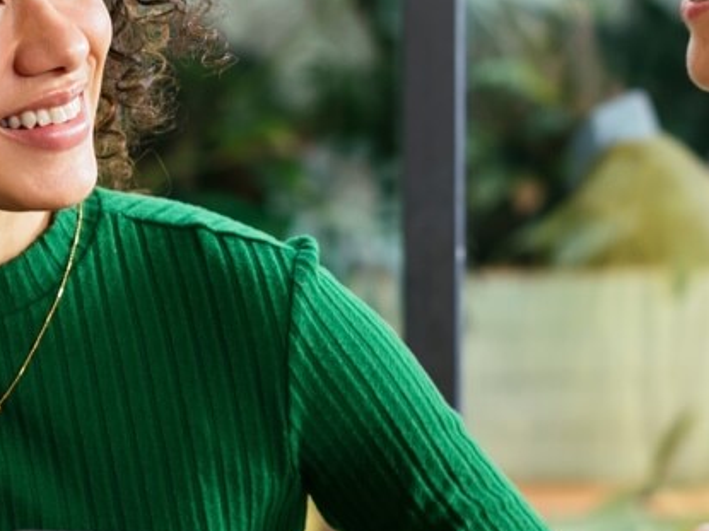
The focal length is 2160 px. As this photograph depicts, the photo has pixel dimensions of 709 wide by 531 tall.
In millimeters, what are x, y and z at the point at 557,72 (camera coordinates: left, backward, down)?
(-279, -3036, -268)

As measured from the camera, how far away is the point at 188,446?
1504mm

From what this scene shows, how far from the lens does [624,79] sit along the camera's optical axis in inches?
121

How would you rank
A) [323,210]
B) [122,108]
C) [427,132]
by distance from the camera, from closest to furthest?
[122,108]
[427,132]
[323,210]

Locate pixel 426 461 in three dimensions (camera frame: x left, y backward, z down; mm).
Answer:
(-47, -1473, 132)

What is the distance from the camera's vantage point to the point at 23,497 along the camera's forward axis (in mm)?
1488

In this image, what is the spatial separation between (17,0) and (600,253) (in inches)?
71.1

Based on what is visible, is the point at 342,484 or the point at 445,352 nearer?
the point at 342,484

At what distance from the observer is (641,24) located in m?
3.05

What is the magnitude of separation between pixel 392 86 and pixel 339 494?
1.55m

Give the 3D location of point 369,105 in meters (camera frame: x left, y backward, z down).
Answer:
(-0.02, -3.02, -0.22)

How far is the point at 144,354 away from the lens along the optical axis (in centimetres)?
152

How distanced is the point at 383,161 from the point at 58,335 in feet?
5.06

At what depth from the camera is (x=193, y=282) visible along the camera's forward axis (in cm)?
153

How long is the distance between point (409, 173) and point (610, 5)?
0.63 meters

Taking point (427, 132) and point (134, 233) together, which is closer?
point (134, 233)

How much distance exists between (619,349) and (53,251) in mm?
1719

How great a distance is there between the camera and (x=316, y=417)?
1.49m

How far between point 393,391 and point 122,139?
1.27ft

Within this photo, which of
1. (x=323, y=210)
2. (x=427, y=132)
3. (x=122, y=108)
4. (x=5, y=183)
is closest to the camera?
(x=5, y=183)

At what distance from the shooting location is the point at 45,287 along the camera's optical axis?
1519 millimetres

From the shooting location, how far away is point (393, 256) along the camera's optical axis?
2967mm

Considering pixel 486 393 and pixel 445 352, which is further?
pixel 486 393
